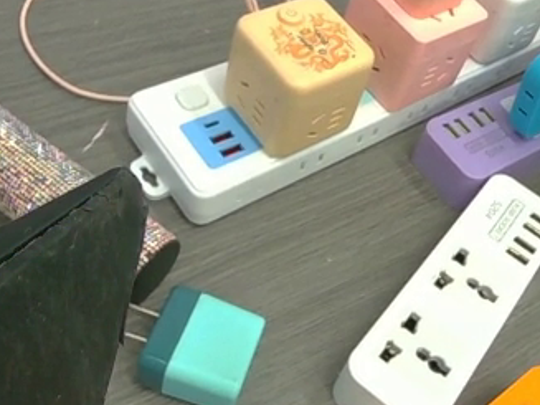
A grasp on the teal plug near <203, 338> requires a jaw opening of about 44 millimeters.
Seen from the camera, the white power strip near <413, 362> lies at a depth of 318 millimeters.
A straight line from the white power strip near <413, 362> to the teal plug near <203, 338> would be 93 millimeters long.
